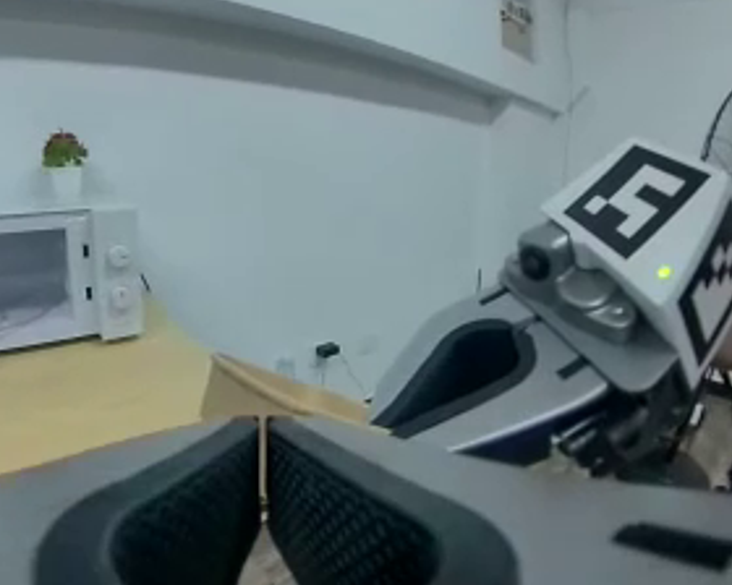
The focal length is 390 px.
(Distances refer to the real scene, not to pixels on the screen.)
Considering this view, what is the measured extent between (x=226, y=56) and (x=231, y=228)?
1.676ft

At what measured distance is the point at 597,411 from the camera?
17.3 cm

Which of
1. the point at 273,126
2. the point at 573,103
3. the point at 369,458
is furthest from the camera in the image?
the point at 573,103

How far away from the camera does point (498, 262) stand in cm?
230.3

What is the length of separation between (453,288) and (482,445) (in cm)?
190.4

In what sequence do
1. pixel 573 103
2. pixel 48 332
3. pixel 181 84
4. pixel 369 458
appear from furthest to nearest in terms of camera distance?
pixel 573 103, pixel 181 84, pixel 48 332, pixel 369 458

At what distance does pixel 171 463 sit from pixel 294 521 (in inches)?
1.50

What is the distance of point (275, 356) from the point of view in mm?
1330

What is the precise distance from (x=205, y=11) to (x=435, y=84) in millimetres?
1091

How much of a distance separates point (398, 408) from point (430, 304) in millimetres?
1744

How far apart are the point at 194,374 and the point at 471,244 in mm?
1709

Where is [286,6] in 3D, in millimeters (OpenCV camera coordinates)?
(-177, -763, 869)

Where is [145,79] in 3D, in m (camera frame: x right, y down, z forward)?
(-0.542, -0.537, 0.791)

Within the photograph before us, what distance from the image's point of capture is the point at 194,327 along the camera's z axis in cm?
108.4

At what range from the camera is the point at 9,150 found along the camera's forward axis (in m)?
0.608

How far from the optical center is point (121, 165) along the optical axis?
32.07 inches

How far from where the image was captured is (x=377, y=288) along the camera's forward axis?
1.619m

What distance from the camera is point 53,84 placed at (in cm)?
63.5

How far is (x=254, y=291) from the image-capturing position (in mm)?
1204

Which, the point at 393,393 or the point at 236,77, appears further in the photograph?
the point at 236,77

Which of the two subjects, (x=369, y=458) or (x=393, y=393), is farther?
(x=393, y=393)

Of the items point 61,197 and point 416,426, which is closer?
point 416,426

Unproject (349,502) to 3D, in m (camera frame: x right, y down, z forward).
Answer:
(-0.002, 0.043, 0.079)
